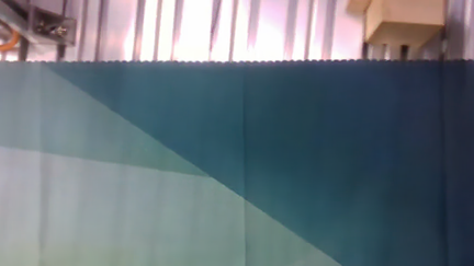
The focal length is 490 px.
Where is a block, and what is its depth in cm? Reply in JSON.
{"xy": [404, 20], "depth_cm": 45.9}
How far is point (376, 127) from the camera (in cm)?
51.5
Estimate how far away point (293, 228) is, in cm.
51.2
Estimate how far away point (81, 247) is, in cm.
51.6
